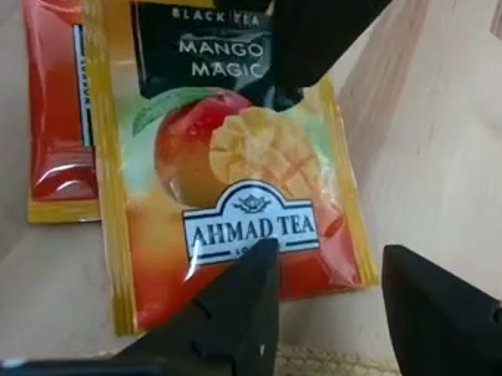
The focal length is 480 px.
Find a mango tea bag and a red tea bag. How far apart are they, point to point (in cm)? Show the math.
Mango tea bag: pixel (229, 198), depth: about 11.1 cm
Red tea bag: pixel (58, 109), depth: about 10.6 cm
Difference in the image plane: about 4.3 cm
Depth difference = 11.1 - 10.6 = 0.5 cm
Distance = sqrt(difference in the image plane^2 + depth difference^2) = sqrt(4.3^2 + 0.5^2) = 4.3 cm
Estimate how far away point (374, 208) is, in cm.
13.6
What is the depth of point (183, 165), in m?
0.109
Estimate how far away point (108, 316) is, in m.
0.097
